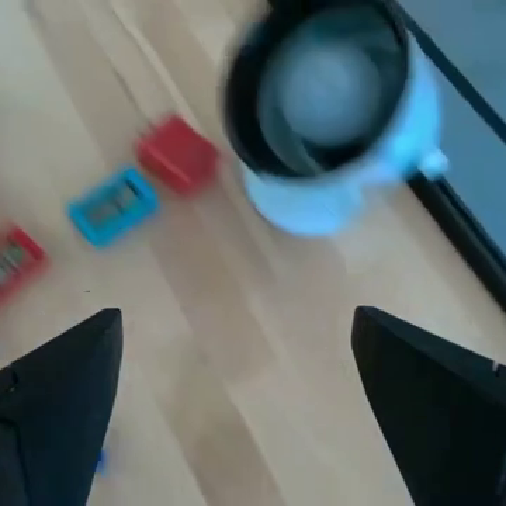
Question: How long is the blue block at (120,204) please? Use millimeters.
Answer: ~67 mm.

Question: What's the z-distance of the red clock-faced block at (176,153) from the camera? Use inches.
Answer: ~14.4 in.

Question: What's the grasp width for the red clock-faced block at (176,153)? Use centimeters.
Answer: ~6.2 cm.

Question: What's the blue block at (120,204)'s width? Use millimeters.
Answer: ~40 mm.

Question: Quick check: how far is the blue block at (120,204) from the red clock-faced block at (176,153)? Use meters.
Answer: ~0.060 m.

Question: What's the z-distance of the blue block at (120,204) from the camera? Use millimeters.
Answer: ~359 mm.

